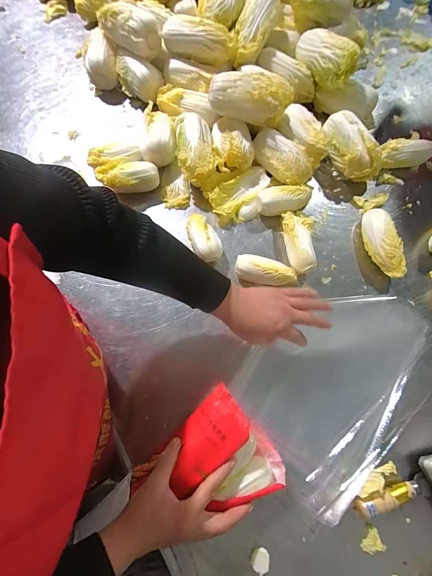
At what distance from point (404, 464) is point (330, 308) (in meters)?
0.28

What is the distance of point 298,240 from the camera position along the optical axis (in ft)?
1.66

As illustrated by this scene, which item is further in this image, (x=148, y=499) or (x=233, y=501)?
(x=233, y=501)

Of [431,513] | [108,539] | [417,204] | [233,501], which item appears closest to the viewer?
[108,539]

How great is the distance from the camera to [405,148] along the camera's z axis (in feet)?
1.85

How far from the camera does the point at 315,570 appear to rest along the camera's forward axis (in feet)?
1.28

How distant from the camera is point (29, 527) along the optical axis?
179 mm

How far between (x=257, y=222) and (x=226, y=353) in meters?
0.26

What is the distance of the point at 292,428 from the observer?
451 mm

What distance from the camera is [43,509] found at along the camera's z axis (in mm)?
191

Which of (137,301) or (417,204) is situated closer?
(137,301)

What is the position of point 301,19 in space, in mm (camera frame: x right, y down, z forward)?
(193, -605, 640)

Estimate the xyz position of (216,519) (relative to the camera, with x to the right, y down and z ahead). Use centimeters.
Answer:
(0.0, 28.2, 34.6)

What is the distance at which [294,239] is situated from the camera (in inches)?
20.10

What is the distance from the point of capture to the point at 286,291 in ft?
1.35

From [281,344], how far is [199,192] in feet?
1.11

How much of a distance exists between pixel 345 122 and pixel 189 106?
0.32m

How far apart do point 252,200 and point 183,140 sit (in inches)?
6.80

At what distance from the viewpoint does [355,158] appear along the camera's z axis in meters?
0.54

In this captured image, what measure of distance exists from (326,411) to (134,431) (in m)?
0.31

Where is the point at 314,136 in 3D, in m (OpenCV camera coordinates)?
(0.190, -0.291, 0.545)

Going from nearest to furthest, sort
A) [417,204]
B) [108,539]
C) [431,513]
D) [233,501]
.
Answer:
[108,539] → [233,501] → [431,513] → [417,204]
